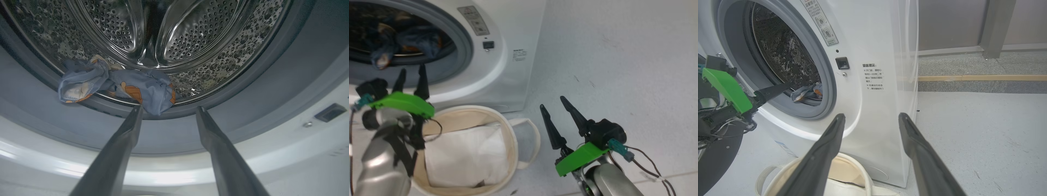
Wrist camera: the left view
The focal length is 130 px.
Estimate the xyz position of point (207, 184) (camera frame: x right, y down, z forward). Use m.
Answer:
(0.053, 0.143, 0.208)

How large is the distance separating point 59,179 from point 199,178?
9.16 inches

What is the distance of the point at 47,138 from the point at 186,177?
209 mm

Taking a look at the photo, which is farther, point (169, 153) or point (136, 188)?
point (136, 188)

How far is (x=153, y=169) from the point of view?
229 millimetres

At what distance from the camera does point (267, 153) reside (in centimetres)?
16.5

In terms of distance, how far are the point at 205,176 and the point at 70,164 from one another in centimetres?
21.8

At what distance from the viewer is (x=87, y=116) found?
0.20m

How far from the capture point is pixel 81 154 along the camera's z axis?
0.19m

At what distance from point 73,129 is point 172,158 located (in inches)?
5.76

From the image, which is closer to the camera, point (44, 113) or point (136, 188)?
point (44, 113)

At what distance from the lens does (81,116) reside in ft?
0.65

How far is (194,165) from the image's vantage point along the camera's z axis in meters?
0.21

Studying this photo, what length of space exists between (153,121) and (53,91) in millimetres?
154

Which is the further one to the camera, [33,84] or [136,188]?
[136,188]

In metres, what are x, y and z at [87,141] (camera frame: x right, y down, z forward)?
(-0.119, 0.065, 0.183)

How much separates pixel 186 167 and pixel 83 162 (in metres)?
0.17

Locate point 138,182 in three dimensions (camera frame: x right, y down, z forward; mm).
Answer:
(-61, 155, 232)

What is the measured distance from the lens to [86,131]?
0.19m

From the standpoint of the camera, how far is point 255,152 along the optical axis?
16.8 cm

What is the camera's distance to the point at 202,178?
21.3 cm
